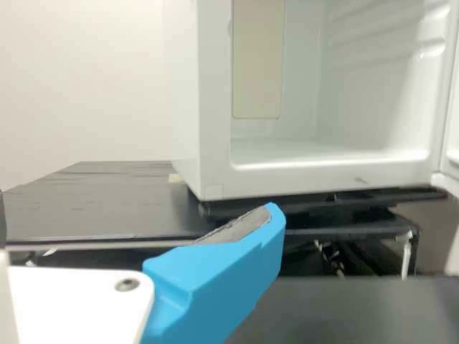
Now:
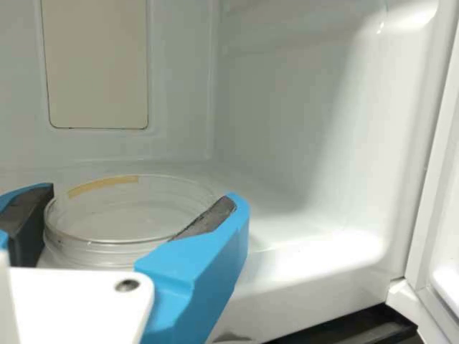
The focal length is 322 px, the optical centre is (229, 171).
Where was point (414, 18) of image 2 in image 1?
[436, 50]
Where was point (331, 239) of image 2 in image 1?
[401, 155]
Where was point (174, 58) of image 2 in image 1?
[296, 77]
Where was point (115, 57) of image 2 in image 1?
[266, 79]
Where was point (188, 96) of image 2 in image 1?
[304, 100]
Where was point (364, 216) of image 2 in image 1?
[418, 143]
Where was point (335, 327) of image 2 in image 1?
[404, 191]
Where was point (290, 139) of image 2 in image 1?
[375, 116]
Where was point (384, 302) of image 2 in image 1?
[429, 182]
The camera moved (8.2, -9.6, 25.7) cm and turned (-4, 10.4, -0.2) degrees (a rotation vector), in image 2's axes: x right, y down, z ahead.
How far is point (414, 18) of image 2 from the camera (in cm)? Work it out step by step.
In image 1: (436, 50)
Lens distortion: small
With the camera's turn undone = (436, 50) rotated by (4, -10.4, 0.2) degrees = (366, 37)
Disparity in x = 366 - 414 = -48 px
Pixels from centre = 366 - 229 = 137 px
Depth = (focal length * move right - pixels from centre * move ahead) / disparity = (322 * 8.2 - 137 * 25.7) / (-48) = (2640.4 - 3520.9) / (-48) = -880.5 / (-48) = 18.3 cm
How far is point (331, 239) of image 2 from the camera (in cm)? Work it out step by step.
In image 1: (401, 155)
Lens distortion: small
With the camera's turn undone = (401, 155) rotated by (4, -10.4, 0.2) degrees = (333, 135)
Disparity in y = 135 - 239 = -104 px
Pixels from centre = 135 - 171 = -36 px
Depth = (focal length * move down - pixels from centre * move ahead) / disparity = (322 * (-9.6) - (-36) * 25.7) / (-104) = (-3091.2 - (-925.2)) / (-104) = -2166 / (-104) = 20.8 cm
